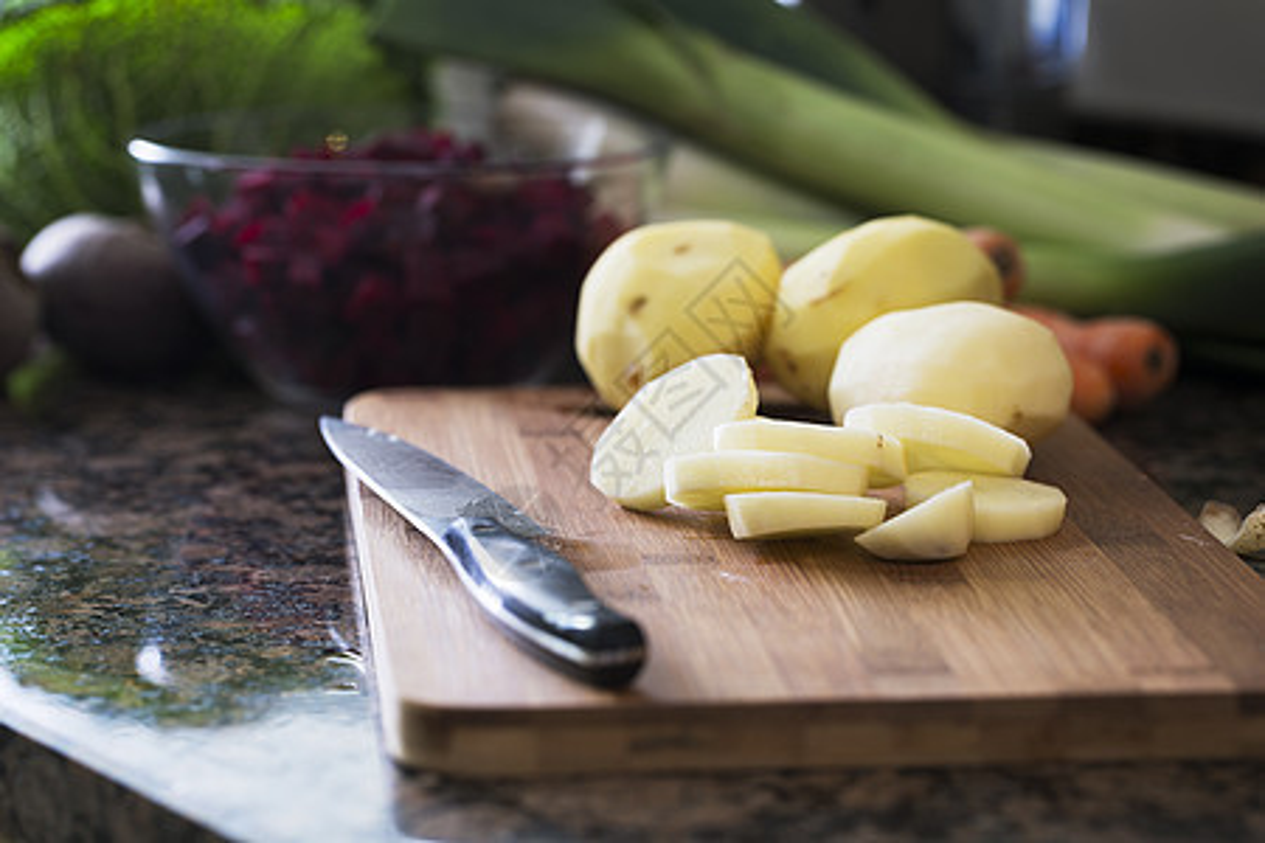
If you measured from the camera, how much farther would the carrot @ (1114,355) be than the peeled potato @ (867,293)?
about 5.5 in
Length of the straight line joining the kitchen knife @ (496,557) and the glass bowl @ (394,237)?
about 10.7 in
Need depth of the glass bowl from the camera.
about 37.9 in
